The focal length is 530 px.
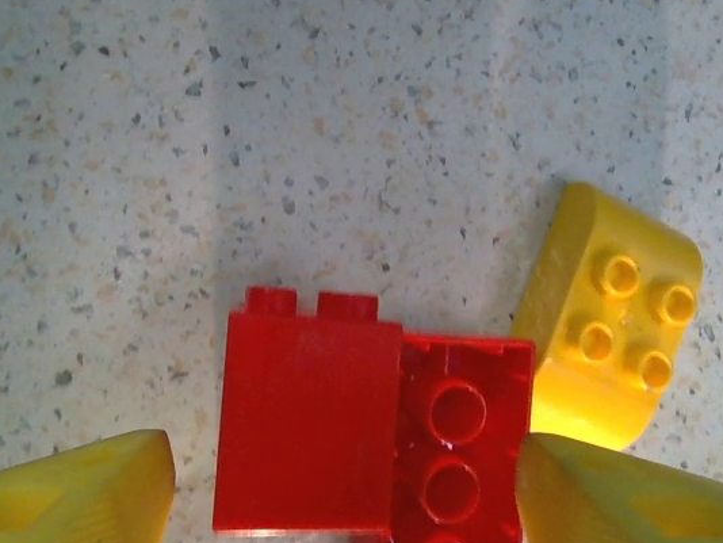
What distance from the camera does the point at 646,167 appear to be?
0.482 feet

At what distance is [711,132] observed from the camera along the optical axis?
0.15 metres

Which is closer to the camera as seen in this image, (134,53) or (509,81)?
(134,53)

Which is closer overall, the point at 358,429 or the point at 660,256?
the point at 358,429

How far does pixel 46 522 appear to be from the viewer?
6.0 centimetres

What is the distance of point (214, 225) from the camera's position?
120 millimetres

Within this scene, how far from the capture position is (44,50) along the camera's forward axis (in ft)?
0.37

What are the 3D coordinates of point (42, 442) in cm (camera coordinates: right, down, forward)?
(-6.9, 3.7, 11.0)

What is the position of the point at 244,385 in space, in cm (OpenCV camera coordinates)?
(-2.0, 2.0, 9.0)

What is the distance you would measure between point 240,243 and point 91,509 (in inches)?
2.67

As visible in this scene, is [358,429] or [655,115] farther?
[655,115]

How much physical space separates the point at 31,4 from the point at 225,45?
43mm

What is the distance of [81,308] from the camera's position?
11.3 cm

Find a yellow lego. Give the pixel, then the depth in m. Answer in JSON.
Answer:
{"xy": [607, 329], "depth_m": 0.117}

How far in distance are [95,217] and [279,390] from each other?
0.196 ft

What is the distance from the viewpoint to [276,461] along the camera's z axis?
0.09 metres

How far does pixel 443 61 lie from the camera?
134 millimetres

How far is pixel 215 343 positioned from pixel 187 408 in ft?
0.05
